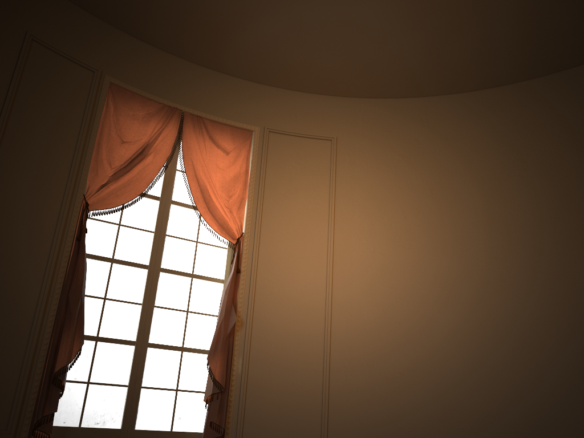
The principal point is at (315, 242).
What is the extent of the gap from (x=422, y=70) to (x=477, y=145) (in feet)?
2.83

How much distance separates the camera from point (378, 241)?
179 inches

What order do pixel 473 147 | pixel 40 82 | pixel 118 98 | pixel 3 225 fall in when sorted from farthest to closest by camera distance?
pixel 473 147
pixel 118 98
pixel 40 82
pixel 3 225

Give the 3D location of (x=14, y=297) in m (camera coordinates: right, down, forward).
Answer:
(-1.98, 0.36, 3.33)

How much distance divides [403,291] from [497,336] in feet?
2.73

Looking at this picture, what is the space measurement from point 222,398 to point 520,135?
11.3 ft

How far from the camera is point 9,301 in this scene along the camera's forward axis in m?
3.30

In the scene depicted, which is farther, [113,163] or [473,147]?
[473,147]

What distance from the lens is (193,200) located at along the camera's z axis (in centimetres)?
433

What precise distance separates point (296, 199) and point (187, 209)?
98cm

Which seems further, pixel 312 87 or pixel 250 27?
pixel 312 87

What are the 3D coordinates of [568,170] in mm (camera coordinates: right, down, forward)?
(2141, -606, 4280)

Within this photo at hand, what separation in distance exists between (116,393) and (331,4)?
135 inches

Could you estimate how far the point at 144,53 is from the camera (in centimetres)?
446

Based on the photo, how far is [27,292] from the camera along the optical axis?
133 inches

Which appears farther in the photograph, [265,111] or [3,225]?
[265,111]

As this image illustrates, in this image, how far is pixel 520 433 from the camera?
3.77m

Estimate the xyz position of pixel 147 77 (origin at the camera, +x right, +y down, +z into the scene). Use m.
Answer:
(-1.46, -1.43, 4.41)

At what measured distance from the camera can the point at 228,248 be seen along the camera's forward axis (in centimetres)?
455

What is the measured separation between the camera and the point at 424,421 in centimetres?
396

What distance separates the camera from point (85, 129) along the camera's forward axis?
392cm

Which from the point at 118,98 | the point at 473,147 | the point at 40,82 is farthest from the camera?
the point at 473,147

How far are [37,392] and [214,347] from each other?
1.21m
